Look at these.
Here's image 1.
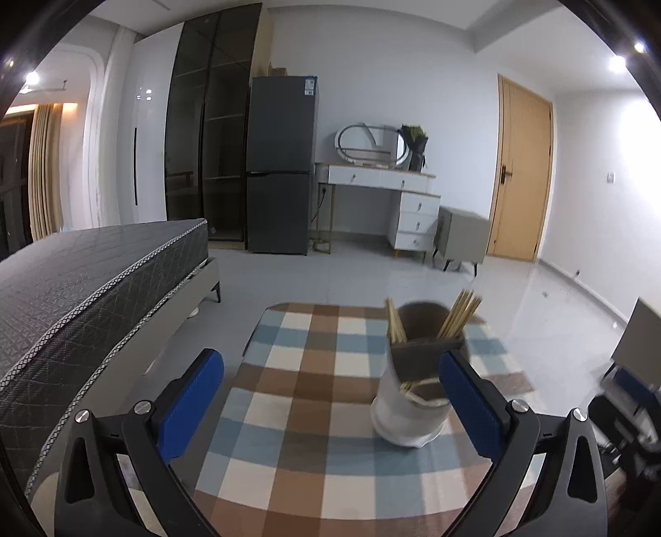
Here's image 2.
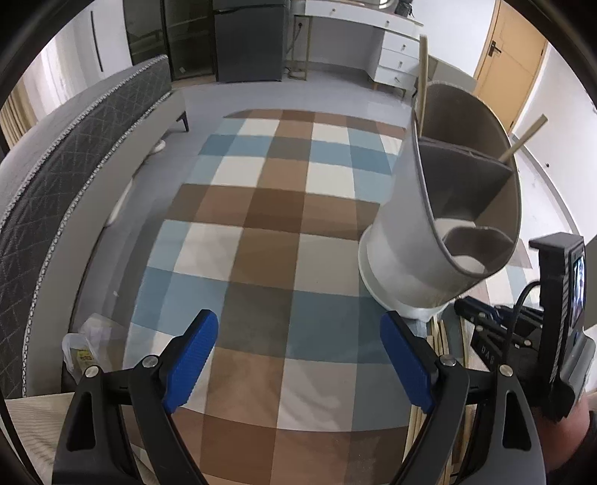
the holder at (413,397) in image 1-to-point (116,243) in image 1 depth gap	532 millimetres
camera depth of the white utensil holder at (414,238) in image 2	127 millimetres
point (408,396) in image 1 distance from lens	252 millimetres
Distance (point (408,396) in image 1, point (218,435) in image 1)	264 millimetres
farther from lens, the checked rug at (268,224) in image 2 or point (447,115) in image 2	The checked rug at (268,224) in image 2
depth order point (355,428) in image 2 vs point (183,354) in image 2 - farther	Point (355,428) in image 2
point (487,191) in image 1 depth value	2203 millimetres
